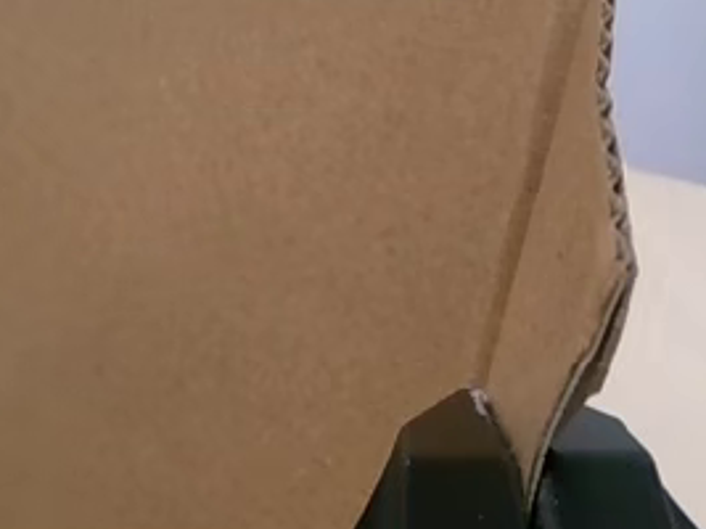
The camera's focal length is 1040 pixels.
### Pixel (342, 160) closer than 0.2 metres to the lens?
Yes

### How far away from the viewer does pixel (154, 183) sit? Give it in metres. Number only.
0.137

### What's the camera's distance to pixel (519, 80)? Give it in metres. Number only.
0.101

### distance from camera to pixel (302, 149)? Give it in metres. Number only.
0.120

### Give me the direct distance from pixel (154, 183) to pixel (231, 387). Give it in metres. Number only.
0.028

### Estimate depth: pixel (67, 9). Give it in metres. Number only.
0.146

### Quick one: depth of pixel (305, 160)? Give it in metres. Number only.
0.119

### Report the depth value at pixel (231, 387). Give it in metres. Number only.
0.131

